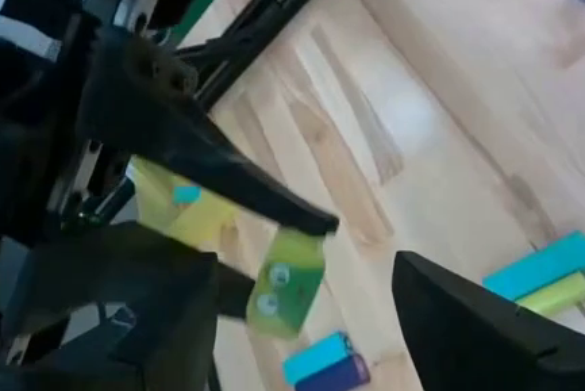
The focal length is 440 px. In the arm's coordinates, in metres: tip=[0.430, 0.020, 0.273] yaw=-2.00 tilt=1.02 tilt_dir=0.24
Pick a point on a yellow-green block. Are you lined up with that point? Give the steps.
Yellow-green block: pixel (557, 296)
Going straight down, the gripper lands at: (583, 335)
Gap right in the image ≈ -0.005 m
Gap up in the image ≈ 0.024 m
Image right, in the arm's axes = (cos(yaw), sin(yaw)) = (cos(-2.00), sin(-2.00)) = (-0.416, -0.909)
Image up, in the arm's axes = (-sin(yaw), cos(yaw)) = (0.909, -0.416)
Move = gap right × image right + gap up × image up = -0.005 × (-0.416, -0.909) + 0.024 × (0.909, -0.416) = (0.024, -0.005) m
Goal = tip + move = (0.430, 0.020) + (0.024, -0.005) = (0.454, 0.015) m
Length of the move = √(0.024² + (-0.005)²) = 0.025 m
Lined up (within 0.02 m)? 0.025 ≥ 0.02, so no
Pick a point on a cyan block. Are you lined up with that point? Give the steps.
Cyan block: pixel (328, 351)
Going straight down, the gripper lands at: (583, 335)
Gap right in the image ≈ -0.201 m
Gap up in the image ≈ -0.004 m
Image right, in the arm's axes = (cos(yaw), sin(yaw)) = (cos(-2.00), sin(-2.00)) = (-0.416, -0.909)
Image up, in the arm's axes = (-sin(yaw), cos(yaw)) = (0.909, -0.416)
Move = gap right × image right + gap up × image up = -0.201 × (-0.416, -0.909) + (-0.004) × (0.909, -0.416) = (0.080, 0.184) m
Goal = tip + move = (0.430, 0.020) + (0.080, 0.184) = (0.510, 0.204) m
Length of the move = √(0.080² + 0.184²) = 0.201 m
Lined up (within 0.02 m)? 0.201 ≥ 0.02, so no
